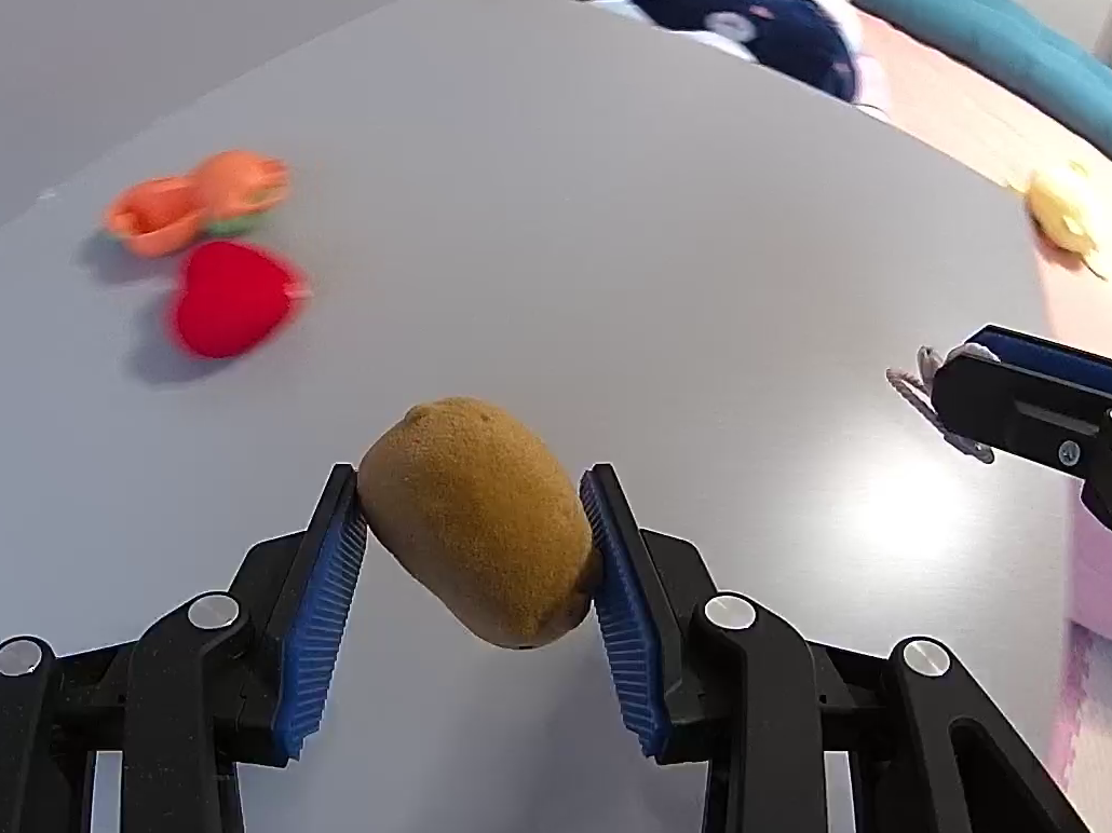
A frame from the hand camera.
[request] If you measured the brown kiwi-like fruit at pixel x=469, y=500 with a tape, what would you get along its longest side?
[reply] 4.1 cm
[request] Give me the range from the camera to the brown kiwi-like fruit at pixel x=469, y=500.
[reply] 9.3 cm
[request] How wide must the gripper open to fit around the brown kiwi-like fruit at pixel x=469, y=500?
[reply] 2.8 cm
